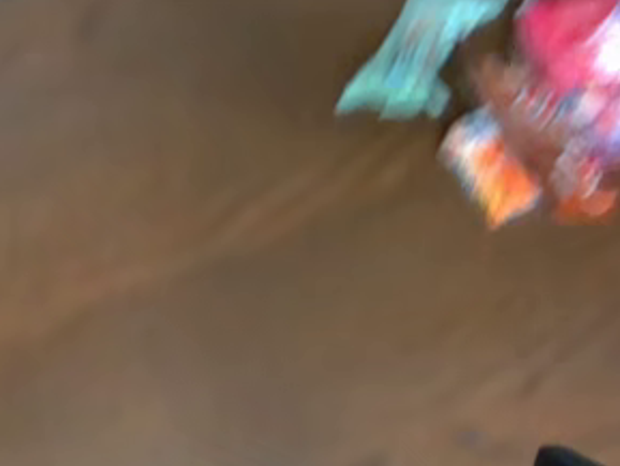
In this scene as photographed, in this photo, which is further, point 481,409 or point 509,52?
point 509,52

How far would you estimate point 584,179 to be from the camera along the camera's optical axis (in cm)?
50.8

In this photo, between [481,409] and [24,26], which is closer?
[481,409]

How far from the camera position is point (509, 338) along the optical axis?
530mm

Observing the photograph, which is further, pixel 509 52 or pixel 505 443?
pixel 509 52

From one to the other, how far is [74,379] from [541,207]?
37.9cm

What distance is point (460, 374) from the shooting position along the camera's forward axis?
523 millimetres

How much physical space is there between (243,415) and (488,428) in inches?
6.67

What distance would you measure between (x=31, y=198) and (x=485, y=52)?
0.385m

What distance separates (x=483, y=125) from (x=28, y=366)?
1.307 ft

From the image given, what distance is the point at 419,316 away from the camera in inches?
21.18

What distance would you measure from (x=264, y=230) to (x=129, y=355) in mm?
147

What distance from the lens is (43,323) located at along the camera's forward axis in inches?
21.53

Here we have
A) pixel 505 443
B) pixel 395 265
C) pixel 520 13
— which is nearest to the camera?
pixel 505 443

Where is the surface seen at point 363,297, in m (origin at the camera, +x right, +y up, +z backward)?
(0.038, -0.049, -0.545)

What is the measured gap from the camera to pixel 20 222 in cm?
57.7

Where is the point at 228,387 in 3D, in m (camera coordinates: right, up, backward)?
(-0.062, -0.118, -0.526)

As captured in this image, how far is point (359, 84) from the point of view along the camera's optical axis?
1.898 ft

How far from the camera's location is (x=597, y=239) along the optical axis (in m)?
0.551

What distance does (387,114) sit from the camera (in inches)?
23.30

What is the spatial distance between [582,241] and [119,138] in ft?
1.218

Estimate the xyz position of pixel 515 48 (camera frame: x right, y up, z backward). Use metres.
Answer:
(0.149, 0.138, -0.575)

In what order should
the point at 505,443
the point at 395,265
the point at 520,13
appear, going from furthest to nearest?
the point at 520,13 → the point at 395,265 → the point at 505,443
